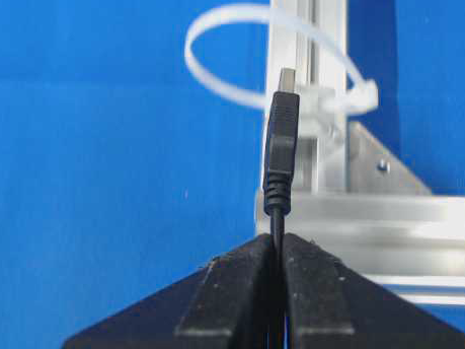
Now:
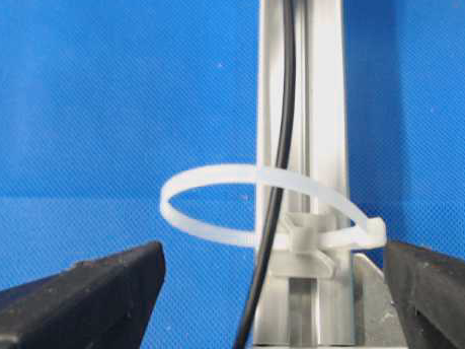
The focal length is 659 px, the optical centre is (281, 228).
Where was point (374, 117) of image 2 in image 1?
[374, 23]
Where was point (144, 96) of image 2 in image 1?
[169, 1]
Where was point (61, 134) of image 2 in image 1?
[94, 31]
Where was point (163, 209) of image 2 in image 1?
[187, 55]
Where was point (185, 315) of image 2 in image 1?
[201, 182]
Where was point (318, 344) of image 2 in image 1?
[316, 190]
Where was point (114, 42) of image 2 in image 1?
out of view
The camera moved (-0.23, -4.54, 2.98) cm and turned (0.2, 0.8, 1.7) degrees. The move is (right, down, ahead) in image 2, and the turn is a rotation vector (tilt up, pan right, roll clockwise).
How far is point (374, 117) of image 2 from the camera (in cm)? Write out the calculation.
Same point in image 1: (374, 23)
Lens distortion: small
With the camera's turn undone = (374, 23) rotated by (-0.2, -0.8, -1.7) degrees = (358, 23)
Disparity in y = 23 - 117 = -94 px
Pixels from centre = 23 - 228 = -205 px
Depth = (focal length × move down - pixels from centre × move ahead) / disparity = (659 × (-4.54) - (-205) × 2.98) / (-94) = (-2991.86 - (-610.9)) / (-94) = -2380.96 / (-94) = 25.3 cm
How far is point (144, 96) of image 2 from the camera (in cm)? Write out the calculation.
Same point in image 1: (169, 1)
Lens distortion: small
With the camera's turn undone = (169, 1) rotated by (-0.2, -0.8, -1.7) degrees = (153, 7)
Disparity in y = 7 - 96 = -89 px
Pixels from centre = 7 - 228 = -221 px
Depth = (focal length × move down - pixels from centre × move ahead) / disparity = (659 × (-4.54) - (-221) × 2.98) / (-89) = (-2991.86 - (-658.58)) / (-89) = -2333.28 / (-89) = 26.2 cm
